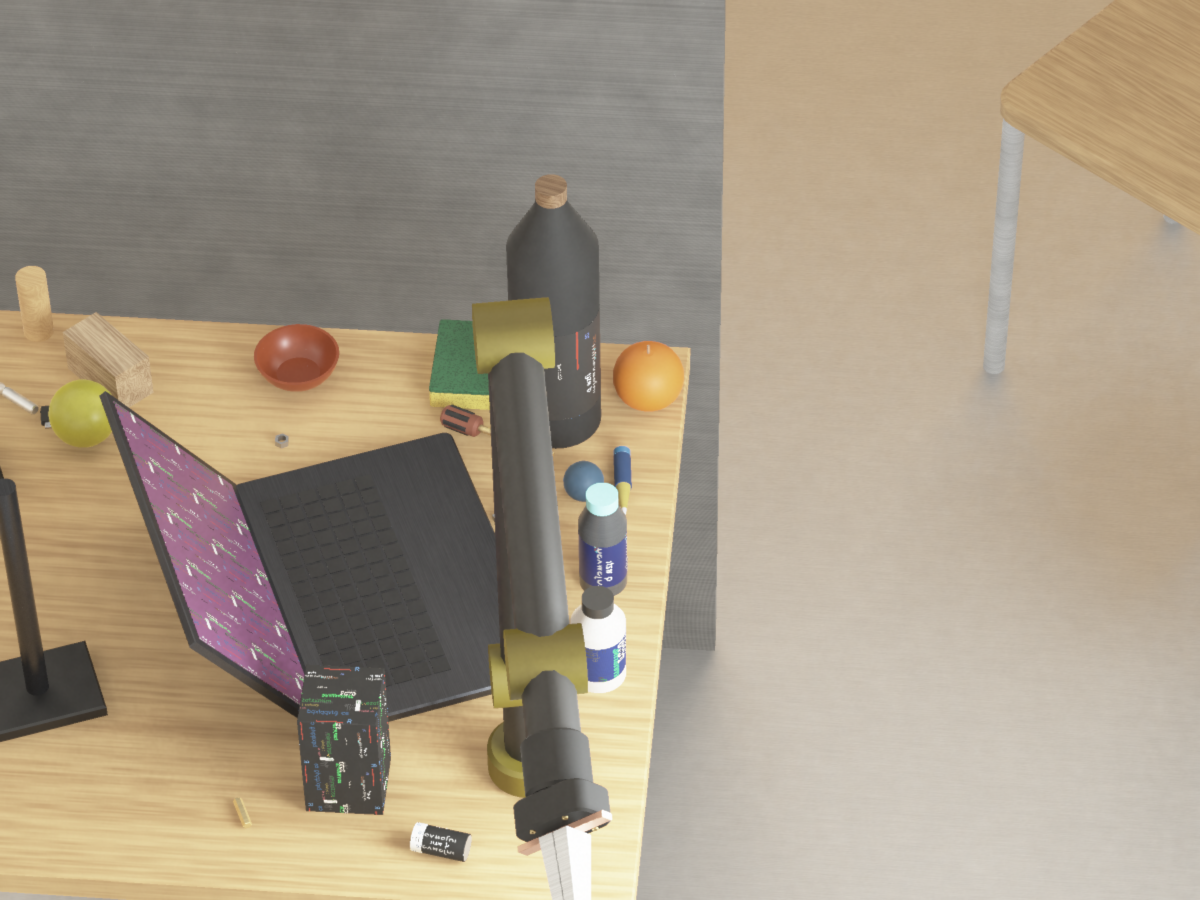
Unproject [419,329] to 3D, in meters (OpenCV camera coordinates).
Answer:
(-0.203, -0.136, 4.639)

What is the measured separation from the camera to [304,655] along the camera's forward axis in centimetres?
384.7

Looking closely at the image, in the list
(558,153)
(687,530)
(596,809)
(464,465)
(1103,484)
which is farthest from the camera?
(1103,484)

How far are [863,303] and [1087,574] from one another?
1.779 ft

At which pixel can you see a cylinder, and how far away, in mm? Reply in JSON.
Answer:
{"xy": [34, 303], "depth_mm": 4114}

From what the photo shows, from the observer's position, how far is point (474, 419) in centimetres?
404.2

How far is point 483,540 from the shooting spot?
12.943ft

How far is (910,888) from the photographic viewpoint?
474.4cm

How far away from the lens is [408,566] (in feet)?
12.866

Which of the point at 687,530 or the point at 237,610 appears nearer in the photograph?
the point at 237,610

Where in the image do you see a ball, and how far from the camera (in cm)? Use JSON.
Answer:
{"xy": [581, 479], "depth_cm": 396.6}

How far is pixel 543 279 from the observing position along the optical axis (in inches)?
152.64

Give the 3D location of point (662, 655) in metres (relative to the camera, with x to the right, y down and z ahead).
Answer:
(0.076, 0.249, 4.990)

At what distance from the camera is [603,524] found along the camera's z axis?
3842 millimetres

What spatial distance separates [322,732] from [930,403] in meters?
1.787

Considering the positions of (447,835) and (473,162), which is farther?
(473,162)

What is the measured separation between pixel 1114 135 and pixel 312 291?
101.6 cm

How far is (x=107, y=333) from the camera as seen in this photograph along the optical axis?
408.8 cm

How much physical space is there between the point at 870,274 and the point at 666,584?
5.192ft
